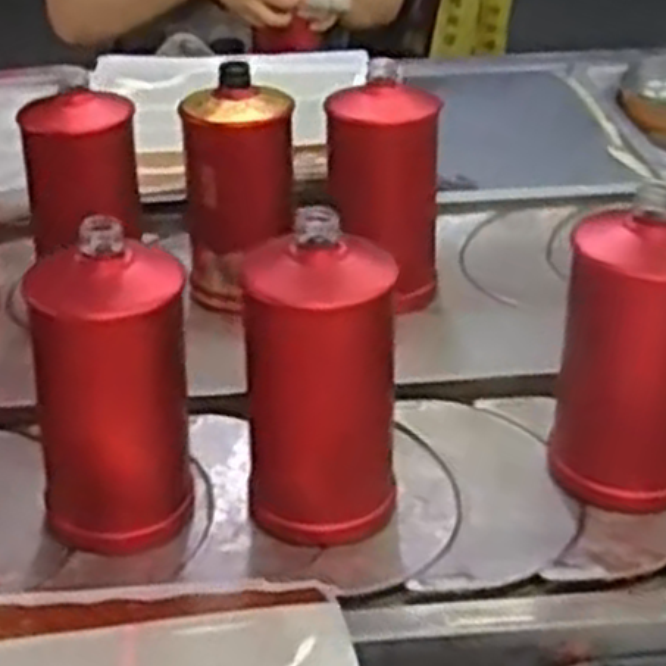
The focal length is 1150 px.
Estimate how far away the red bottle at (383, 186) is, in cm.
90.4
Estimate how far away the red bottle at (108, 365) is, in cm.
66.1
